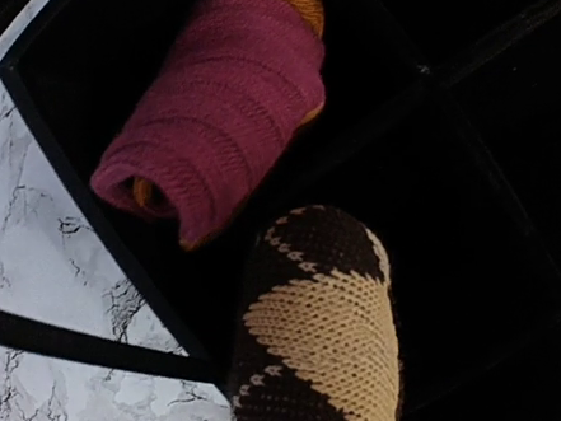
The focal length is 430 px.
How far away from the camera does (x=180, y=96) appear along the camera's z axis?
9.0 centimetres

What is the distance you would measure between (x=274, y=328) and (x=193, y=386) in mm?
139

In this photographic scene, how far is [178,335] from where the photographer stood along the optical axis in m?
0.10

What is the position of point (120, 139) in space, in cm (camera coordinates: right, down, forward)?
(-3.5, -1.6, 8.8)

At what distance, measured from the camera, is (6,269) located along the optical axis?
0.20 meters

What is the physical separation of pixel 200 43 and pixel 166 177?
4.1 centimetres

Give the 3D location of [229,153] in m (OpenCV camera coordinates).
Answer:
(-0.011, -0.012, 0.089)

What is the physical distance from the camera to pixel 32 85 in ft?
0.33

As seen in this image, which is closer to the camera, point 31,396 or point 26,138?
point 26,138

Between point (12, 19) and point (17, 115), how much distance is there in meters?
0.11

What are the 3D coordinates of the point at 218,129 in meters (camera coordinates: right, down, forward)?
(-0.013, -0.017, 0.087)

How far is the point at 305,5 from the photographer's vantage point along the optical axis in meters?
0.11

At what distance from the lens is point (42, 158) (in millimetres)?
187

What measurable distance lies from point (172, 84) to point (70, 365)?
0.18 metres

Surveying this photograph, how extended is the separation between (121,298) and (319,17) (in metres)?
0.15

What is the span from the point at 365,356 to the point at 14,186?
19.9cm

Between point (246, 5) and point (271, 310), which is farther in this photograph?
point (246, 5)

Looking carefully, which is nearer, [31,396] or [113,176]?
[113,176]

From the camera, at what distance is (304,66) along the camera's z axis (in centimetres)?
10.2

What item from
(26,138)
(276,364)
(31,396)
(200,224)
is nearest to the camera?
(276,364)

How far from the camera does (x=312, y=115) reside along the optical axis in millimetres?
106

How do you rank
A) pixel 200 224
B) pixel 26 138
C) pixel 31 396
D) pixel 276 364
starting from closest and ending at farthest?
pixel 276 364 → pixel 200 224 → pixel 26 138 → pixel 31 396

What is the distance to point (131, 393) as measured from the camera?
0.650 feet
